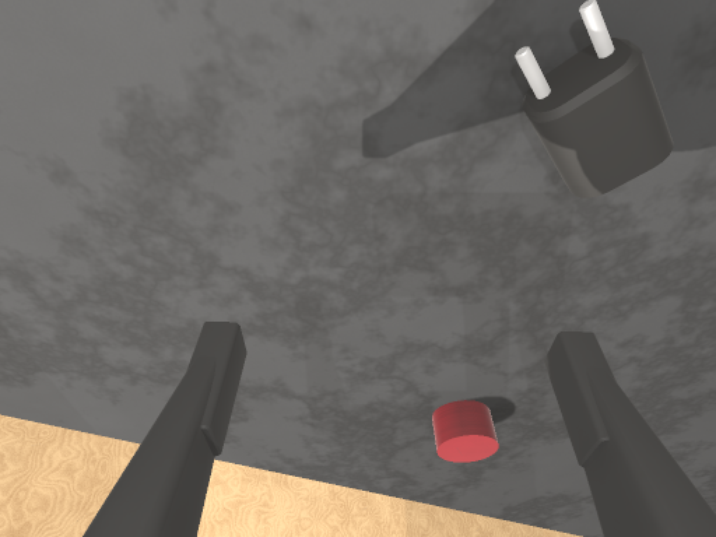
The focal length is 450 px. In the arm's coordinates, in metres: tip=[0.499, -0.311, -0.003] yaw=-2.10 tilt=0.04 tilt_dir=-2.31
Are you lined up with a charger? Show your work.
Charger: pixel (597, 112)
Going straight down, the gripper lands at: (382, 193)
Error right in the picture ~ 0.058 m
Error up in the picture ~ 0.045 m
Picture right, in the arm's axes = (cos(yaw), sin(yaw)) = (cos(-2.10), sin(-2.10)) = (-0.505, -0.863)
Picture up, in the arm's axes = (-sin(yaw), cos(yaw)) = (0.863, -0.505)
Move = error right * picture right + error up * picture up = 0.058 * (-0.505, -0.863) + 0.045 * (0.863, -0.505) = (0.010, -0.073) m
Goal = tip + move = (0.499, -0.311) + (0.010, -0.073) = (0.509, -0.384) m
Length of the move = sqrt(0.010**2 + (-0.073)**2) = 0.074 m
Lined up (within 0.02 m)? 0.074 >= 0.02, so no
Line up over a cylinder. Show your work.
Cylinder: pixel (464, 431)
Going straight down, the gripper lands at: (382, 193)
Error right in the picture ~ 0.057 m
Error up in the picture ~ -0.158 m
Picture right, in the arm's axes = (cos(yaw), sin(yaw)) = (cos(-2.10), sin(-2.10)) = (-0.505, -0.863)
Picture up, in the arm's axes = (-sin(yaw), cos(yaw)) = (0.863, -0.505)
Move = error right * picture right + error up * picture up = 0.057 * (-0.505, -0.863) + (-0.158) * (0.863, -0.505) = (-0.165, 0.031) m
Goal = tip + move = (0.499, -0.311) + (-0.165, 0.031) = (0.334, -0.280) m
Length of the move = sqrt((-0.165)**2 + 0.031**2) = 0.168 m
Lined up to begin with (within 0.02 m)? 0.168 >= 0.02, so no
